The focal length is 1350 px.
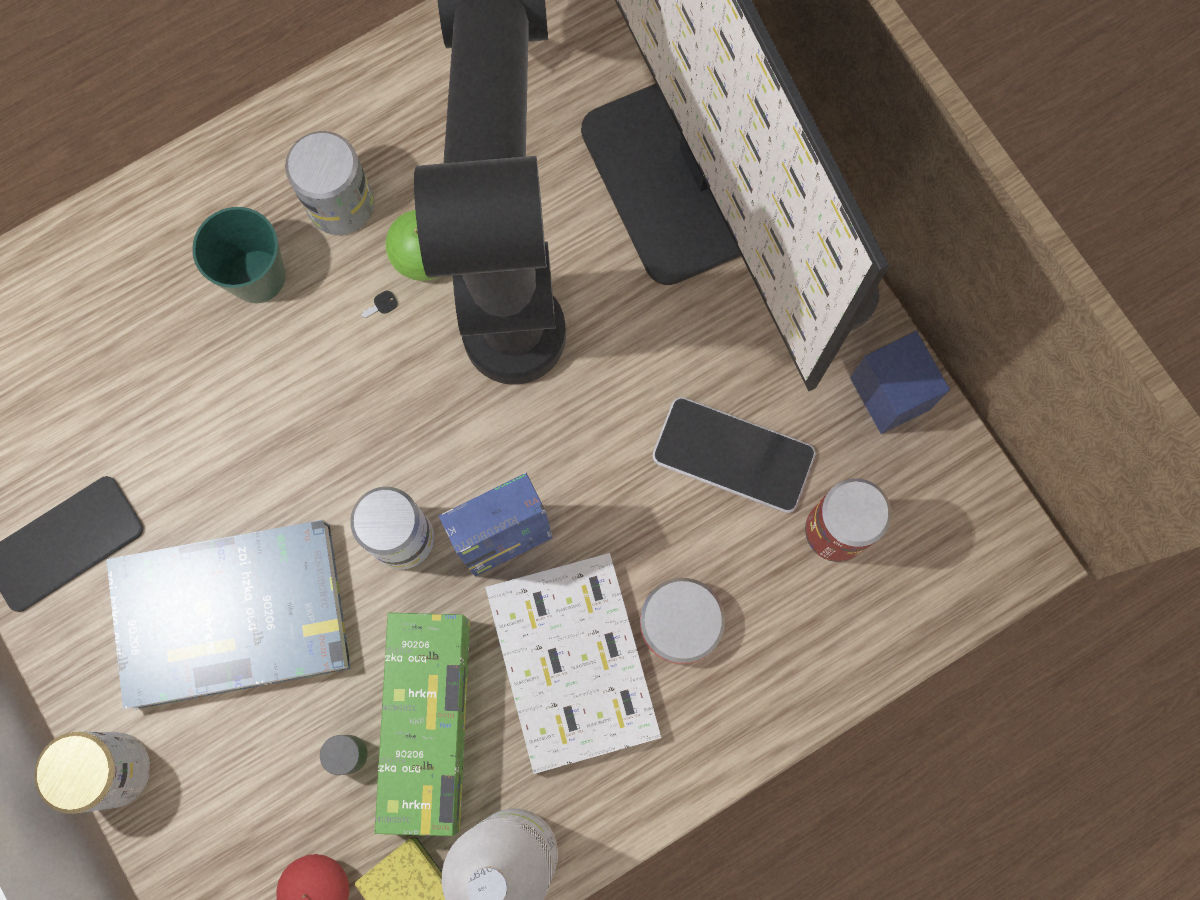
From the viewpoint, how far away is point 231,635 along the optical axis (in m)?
1.350

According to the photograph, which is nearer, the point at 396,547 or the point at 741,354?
the point at 396,547

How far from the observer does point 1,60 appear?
7.771 feet

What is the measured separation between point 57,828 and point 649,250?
83.6 centimetres

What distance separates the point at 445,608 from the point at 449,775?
18.0 cm

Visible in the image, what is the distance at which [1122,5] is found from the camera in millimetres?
2383

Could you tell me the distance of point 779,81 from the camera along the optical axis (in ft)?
3.403

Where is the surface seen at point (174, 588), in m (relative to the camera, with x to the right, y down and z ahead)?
(-0.428, 0.139, 1.360)

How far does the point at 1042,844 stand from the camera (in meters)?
2.088

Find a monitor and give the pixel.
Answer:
(742, 170)

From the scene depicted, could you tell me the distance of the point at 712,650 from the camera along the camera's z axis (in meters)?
1.349

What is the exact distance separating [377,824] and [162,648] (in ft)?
0.930

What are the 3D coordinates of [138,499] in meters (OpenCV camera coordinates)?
(-0.483, 0.052, 1.415)

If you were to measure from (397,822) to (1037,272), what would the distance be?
30.20 inches

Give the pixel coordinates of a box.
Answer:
(497, 525)

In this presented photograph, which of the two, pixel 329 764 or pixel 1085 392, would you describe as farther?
pixel 329 764

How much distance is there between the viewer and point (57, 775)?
4.098 feet

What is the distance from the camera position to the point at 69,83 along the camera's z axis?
92.87 inches

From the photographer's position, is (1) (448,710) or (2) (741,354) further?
(2) (741,354)
